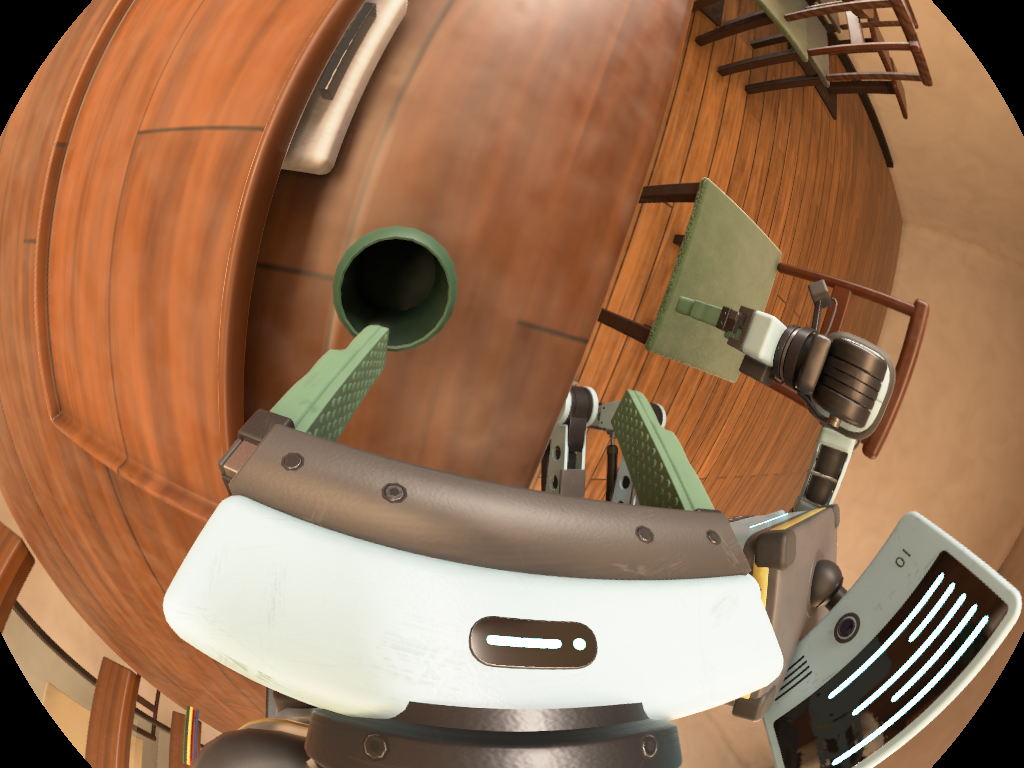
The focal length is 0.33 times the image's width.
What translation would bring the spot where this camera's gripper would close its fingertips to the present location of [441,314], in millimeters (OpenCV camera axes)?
(-34, -33, 18)

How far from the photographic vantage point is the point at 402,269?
0.223 meters

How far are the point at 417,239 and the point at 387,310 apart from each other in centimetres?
11.1

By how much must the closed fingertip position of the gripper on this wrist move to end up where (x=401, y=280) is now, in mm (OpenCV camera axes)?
(-76, -70, 73)

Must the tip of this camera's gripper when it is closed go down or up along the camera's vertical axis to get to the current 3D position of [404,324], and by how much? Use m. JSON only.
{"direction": "up", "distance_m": 0.033}

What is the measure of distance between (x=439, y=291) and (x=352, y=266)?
0.057m

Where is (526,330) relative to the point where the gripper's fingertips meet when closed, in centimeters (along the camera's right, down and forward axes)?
(1.4, -4.0, 12.3)

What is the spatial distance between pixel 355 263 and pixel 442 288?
0.061 meters

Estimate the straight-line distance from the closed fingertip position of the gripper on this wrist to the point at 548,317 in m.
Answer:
0.138

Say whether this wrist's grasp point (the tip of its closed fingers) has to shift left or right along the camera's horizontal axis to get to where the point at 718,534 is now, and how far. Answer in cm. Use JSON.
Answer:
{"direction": "right", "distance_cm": 5.2}

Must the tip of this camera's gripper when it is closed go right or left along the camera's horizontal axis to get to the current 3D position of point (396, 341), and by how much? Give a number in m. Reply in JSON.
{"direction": "left", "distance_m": 0.057}

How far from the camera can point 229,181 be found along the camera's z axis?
12.0 centimetres

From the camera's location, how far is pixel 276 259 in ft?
0.627

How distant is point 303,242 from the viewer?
0.194 metres

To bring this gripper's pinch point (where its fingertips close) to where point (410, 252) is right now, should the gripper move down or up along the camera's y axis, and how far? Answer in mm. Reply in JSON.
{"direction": "up", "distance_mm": 89}

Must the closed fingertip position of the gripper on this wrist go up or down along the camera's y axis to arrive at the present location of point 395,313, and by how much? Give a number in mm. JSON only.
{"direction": "up", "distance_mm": 47}

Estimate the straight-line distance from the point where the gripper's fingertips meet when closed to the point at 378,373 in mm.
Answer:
57

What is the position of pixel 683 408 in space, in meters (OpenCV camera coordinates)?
(0.836, 0.119, 1.527)

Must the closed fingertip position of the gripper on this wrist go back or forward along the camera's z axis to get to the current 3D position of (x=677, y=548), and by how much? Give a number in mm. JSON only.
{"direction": "back", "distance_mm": 92}

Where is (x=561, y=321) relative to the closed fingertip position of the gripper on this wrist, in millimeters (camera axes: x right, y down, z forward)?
(44, -49, 129)
